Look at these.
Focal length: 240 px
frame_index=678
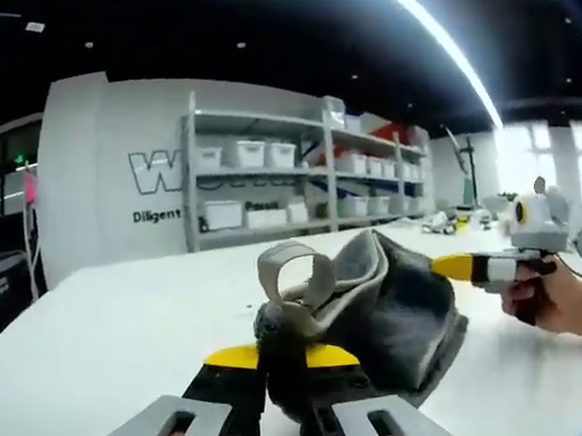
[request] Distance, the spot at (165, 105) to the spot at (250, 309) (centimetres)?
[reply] ~276 centimeters
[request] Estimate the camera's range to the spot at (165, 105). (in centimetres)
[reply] ~226 centimeters
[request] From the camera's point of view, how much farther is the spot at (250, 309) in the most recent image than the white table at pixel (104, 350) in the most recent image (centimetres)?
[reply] ~15 centimeters
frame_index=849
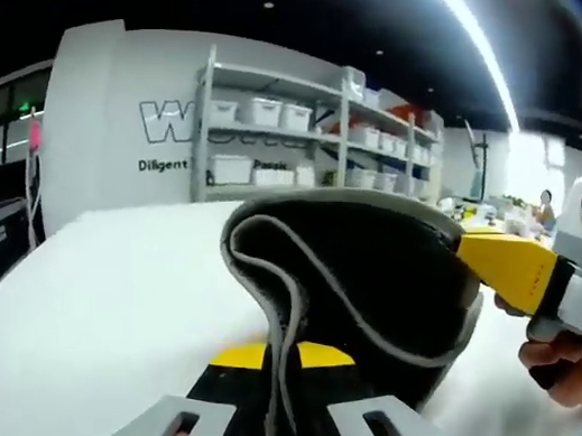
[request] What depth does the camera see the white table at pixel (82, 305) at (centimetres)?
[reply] ~18 centimeters
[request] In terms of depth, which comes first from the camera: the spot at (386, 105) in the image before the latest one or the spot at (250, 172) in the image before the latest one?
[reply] the spot at (250, 172) in the image before the latest one
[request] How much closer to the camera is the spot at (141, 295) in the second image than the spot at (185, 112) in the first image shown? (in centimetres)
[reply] 217 centimeters
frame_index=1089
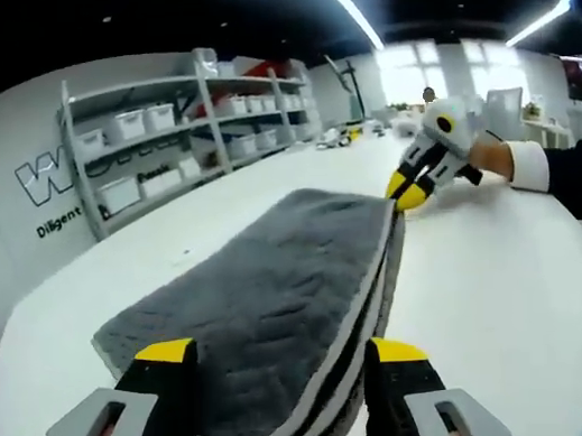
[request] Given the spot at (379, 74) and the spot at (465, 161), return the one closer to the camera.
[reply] the spot at (465, 161)
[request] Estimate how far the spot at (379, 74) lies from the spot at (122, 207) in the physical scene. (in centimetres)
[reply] ~600 centimeters
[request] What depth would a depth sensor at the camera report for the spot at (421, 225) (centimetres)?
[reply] ~26 centimeters
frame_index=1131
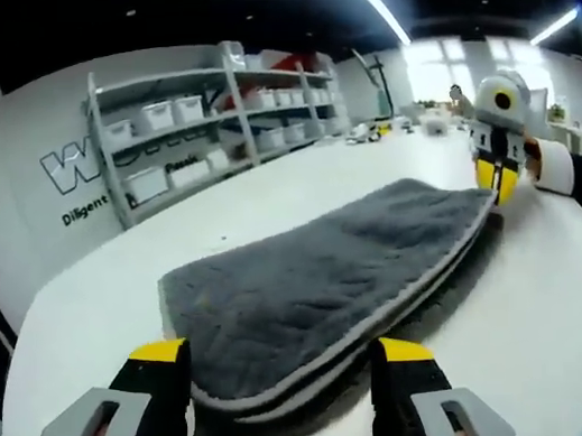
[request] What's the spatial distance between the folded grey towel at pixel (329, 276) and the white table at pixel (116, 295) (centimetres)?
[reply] ~33 centimeters
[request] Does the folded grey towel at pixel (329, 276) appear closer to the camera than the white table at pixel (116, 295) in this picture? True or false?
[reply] true
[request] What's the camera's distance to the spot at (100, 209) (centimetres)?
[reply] ~184 centimeters
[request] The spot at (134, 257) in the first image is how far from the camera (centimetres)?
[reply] ~209 centimeters
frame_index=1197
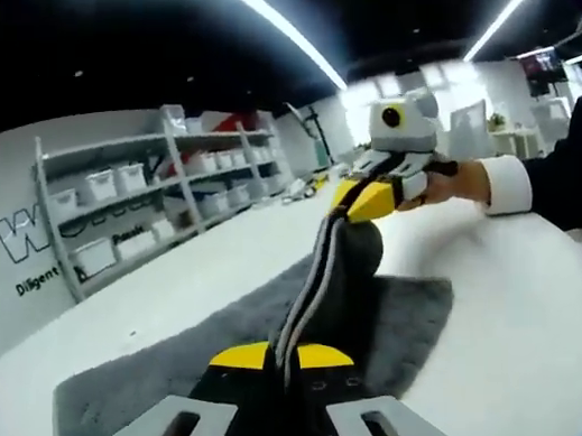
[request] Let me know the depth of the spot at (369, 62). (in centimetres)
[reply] ~433 centimeters
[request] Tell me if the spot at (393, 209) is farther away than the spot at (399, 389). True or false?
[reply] true
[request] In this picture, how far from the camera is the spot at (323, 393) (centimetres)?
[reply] ~6 centimeters
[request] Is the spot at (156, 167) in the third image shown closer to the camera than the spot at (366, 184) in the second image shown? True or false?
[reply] true
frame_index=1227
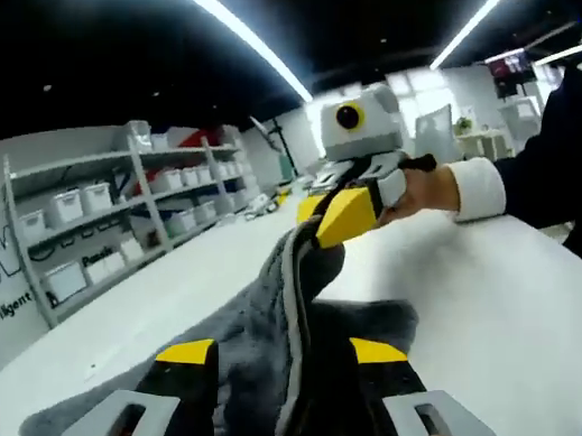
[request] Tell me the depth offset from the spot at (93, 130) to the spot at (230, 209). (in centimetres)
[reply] ~150 centimeters
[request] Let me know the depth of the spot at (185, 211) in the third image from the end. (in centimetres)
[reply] ~69 centimeters
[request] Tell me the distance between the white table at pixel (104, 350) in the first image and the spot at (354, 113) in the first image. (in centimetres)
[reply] ~447 centimeters
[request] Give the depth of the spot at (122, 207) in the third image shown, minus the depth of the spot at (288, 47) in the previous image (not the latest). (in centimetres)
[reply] -129 centimeters
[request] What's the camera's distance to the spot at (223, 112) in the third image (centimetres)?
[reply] ~282 centimeters
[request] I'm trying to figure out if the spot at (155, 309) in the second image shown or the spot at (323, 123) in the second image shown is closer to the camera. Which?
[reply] the spot at (155, 309) in the second image shown
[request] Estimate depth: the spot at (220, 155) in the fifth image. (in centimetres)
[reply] ~317 centimeters
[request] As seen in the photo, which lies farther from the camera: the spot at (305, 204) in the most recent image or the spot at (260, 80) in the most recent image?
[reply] the spot at (260, 80) in the most recent image
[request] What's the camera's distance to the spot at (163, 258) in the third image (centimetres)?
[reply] ~36 centimeters
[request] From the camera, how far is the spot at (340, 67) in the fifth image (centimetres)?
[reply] ~446 centimeters
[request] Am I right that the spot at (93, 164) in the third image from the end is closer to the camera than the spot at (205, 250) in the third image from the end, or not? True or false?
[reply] false
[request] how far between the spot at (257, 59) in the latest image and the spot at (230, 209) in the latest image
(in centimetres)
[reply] ~251 centimeters
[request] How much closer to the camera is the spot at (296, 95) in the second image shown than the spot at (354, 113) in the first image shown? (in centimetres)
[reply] 128 centimeters
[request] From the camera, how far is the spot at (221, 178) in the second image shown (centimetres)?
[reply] ~221 centimeters
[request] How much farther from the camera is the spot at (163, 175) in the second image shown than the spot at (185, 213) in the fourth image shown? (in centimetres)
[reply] 155 centimeters
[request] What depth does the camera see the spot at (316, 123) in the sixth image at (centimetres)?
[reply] ~585 centimeters
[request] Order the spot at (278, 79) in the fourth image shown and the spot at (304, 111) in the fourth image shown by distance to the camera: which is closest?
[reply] the spot at (278, 79) in the fourth image shown
